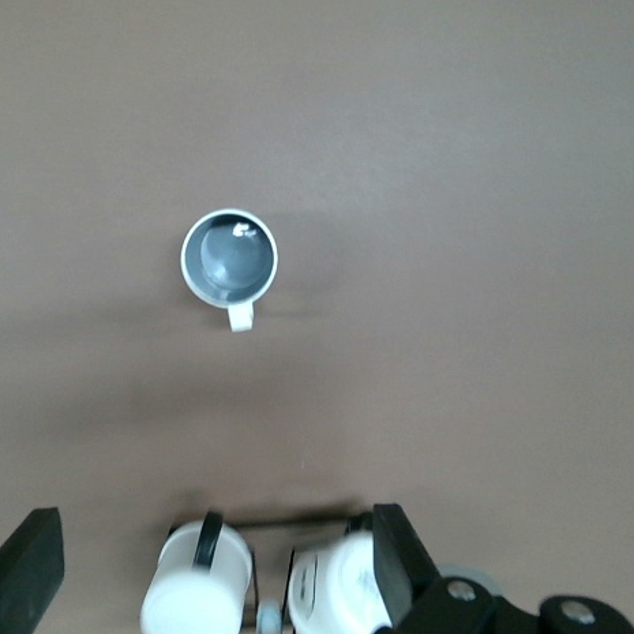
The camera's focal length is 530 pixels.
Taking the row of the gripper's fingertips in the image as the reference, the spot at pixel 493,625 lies below it.
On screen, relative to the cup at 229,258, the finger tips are lower.
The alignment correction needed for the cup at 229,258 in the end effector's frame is 0.4 in to the left and 3.2 in up.
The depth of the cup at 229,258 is 21.3 in.
